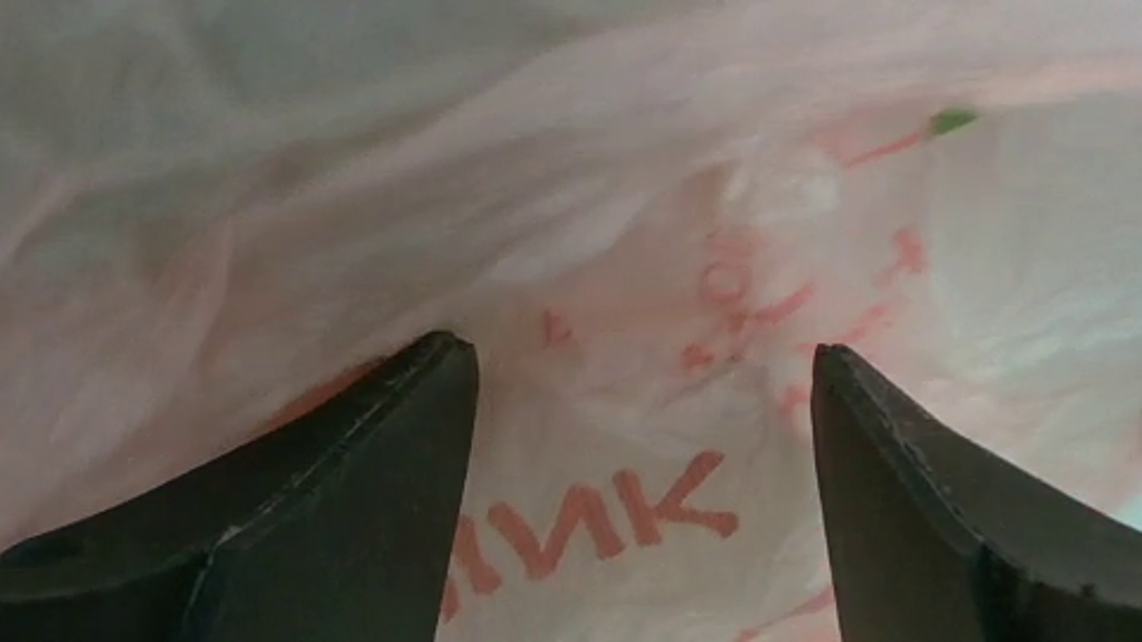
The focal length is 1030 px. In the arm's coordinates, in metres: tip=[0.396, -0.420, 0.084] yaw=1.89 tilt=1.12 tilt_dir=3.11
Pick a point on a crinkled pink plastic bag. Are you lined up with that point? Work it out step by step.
Crinkled pink plastic bag: at (659, 17)
Going straight down, the gripper lands at: (529, 360)
Gap right in the image ≈ 0.018 m
Gap up in the image ≈ 0.061 m
Image right, in the arm's axes = (cos(yaw), sin(yaw)) = (cos(1.89), sin(1.89)) = (-0.314, 0.949)
Image up, in the arm's axes = (-sin(yaw), cos(yaw)) = (-0.949, -0.314)
Move = gap right * image right + gap up * image up = 0.018 * (-0.314, 0.949) + 0.061 * (-0.949, -0.314) = (-0.064, -0.002) m
New position = tip + move = (0.396, -0.420) + (-0.064, -0.002) = (0.332, -0.422) m
Distance to move = sqrt((-0.064)^2 + (-0.002)^2) = 0.064 m
Lined up (within 0.02 m)? 0.064 >= 0.02, so no
